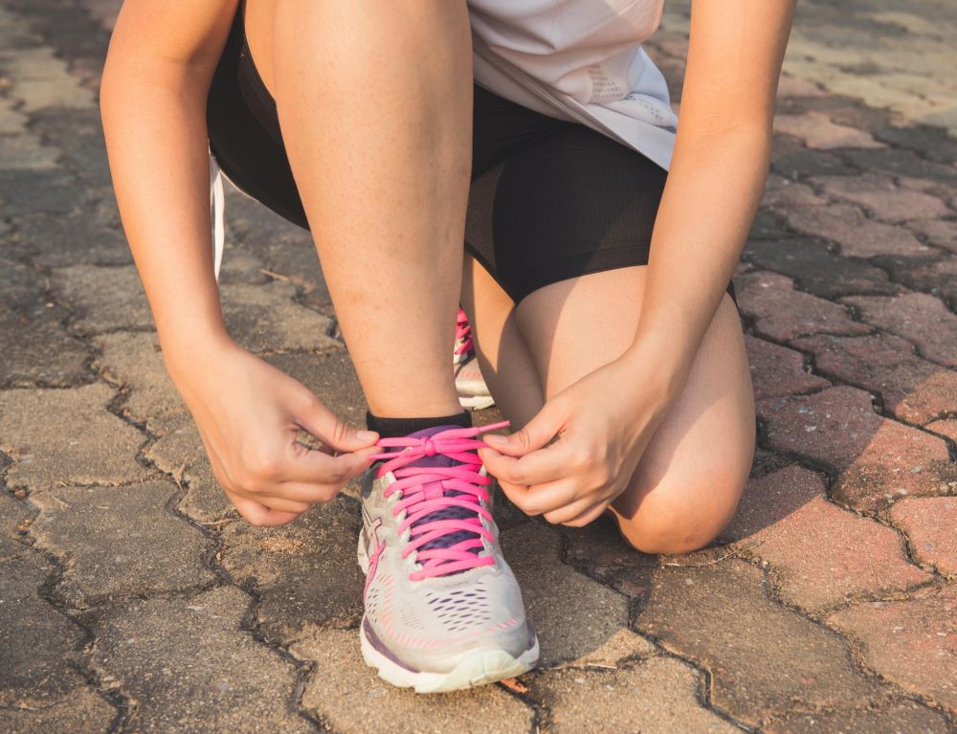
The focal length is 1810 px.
From this photo, how wide is the running shoe at x=437, y=568? Use meters. Reply in plain English.
Something like 0.081 metres.
If you stretched a string from the running shoe at x=437, y=568 straight to the interlocking paving stone at x=750, y=643, how long would it be? Use meters. Reply in plain English.
Just about 0.196 metres.
